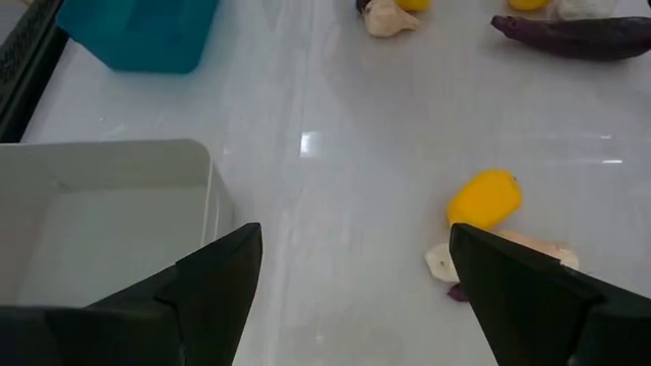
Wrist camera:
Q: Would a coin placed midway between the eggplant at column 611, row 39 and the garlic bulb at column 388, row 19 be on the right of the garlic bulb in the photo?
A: yes
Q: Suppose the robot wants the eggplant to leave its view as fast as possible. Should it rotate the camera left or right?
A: left
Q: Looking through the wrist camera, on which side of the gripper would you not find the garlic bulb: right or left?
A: left
